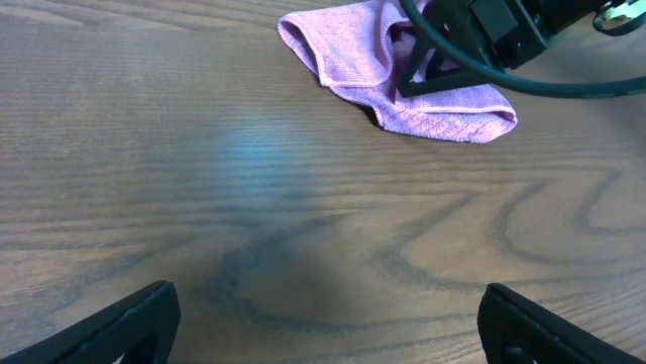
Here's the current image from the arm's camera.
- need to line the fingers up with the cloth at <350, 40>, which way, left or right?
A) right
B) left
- A
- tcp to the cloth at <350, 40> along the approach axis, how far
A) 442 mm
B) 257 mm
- B
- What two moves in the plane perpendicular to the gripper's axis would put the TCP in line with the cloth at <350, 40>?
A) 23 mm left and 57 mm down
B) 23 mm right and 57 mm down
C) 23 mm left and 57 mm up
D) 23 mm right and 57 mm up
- D
